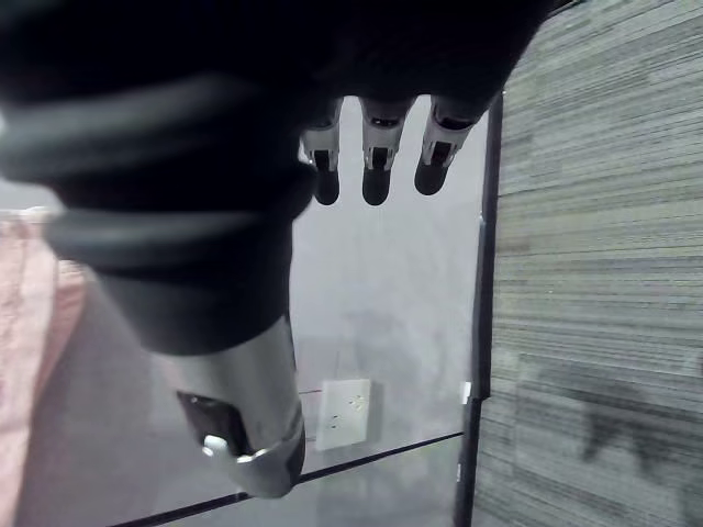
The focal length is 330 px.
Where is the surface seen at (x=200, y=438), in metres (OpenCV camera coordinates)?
(-0.027, 0.032, 0.064)

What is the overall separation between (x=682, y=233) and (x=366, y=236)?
50.2 cm

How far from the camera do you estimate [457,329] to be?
26.38 inches

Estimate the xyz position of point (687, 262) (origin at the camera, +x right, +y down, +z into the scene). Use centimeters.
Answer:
(53.4, -1.7, 50.5)

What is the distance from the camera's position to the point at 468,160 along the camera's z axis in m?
0.75

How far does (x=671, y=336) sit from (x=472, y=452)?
0.40 meters

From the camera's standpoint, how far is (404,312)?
0.56 meters

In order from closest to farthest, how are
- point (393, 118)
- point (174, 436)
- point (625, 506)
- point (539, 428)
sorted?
point (393, 118)
point (174, 436)
point (625, 506)
point (539, 428)

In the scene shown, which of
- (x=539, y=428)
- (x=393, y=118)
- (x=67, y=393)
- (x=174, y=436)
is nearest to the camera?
(x=393, y=118)

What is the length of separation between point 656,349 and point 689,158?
31.4 cm

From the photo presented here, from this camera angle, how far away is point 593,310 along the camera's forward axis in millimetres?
584

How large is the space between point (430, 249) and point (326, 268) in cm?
25.6

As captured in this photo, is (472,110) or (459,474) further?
(459,474)

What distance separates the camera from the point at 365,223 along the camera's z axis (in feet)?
1.65

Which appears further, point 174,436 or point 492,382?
point 492,382

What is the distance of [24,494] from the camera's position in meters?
0.23

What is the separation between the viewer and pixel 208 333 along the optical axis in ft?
0.17

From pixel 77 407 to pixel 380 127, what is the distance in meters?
0.31

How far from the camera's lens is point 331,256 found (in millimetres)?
452

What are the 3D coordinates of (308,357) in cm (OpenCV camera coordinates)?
(-4.3, 10.4, 41.6)

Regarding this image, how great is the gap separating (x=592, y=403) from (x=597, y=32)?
2.389ft

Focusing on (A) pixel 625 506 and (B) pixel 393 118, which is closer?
(B) pixel 393 118

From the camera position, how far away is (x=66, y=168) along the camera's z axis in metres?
0.04
